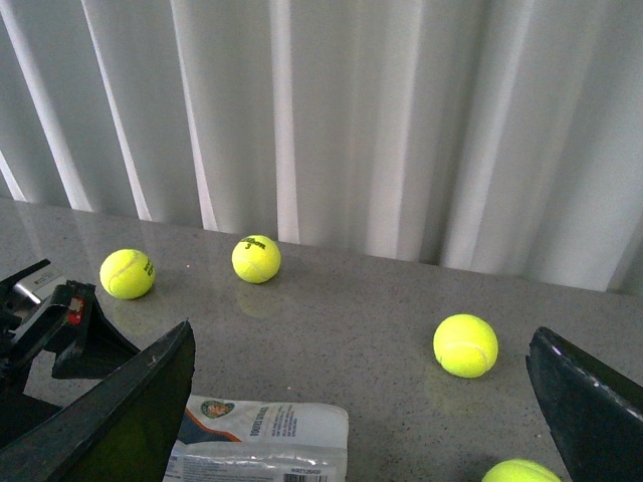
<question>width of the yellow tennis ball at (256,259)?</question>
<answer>It measures about 2.7 in.</answer>
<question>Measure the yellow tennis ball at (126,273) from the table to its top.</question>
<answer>I'd say 2.4 in.</answer>
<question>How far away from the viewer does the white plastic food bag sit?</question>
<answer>It's 12.4 in away.</answer>
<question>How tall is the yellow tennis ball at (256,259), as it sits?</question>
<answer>Its top is 2.5 in up.</answer>
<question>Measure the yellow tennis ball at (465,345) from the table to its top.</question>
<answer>Its top is 2.5 in up.</answer>
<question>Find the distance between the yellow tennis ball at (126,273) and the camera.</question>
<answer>Estimated at 20.8 in.</answer>
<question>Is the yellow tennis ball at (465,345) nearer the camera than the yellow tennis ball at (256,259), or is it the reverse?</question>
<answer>That would be the yellow tennis ball at (465,345).</answer>
